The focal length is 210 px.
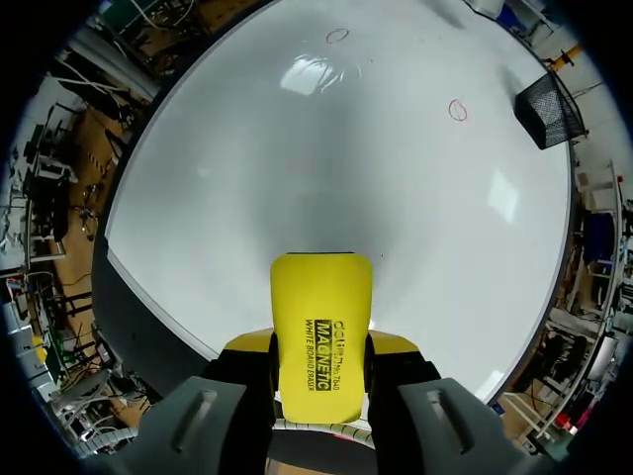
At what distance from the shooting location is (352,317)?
0.089 m

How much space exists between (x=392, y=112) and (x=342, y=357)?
191 millimetres

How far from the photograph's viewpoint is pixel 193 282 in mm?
164

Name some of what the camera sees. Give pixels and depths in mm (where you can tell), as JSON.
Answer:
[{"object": "mesh cup", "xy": [546, 99]}, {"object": "eraser", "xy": [321, 317], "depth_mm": 88}]

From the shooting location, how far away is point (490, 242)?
15.4 cm

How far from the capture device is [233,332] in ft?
0.539

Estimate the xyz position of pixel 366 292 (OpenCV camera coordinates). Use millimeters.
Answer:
(20, 23, 91)

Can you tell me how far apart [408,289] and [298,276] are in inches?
4.30

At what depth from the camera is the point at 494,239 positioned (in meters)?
0.154

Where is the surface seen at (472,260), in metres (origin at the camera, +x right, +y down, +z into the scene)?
(0.139, 0.017, 0.156)

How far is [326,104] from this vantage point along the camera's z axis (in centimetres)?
15.6

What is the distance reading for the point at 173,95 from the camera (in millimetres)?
160

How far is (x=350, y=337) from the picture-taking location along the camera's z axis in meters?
0.088

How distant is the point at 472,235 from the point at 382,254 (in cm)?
9.2

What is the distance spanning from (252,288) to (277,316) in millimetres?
82
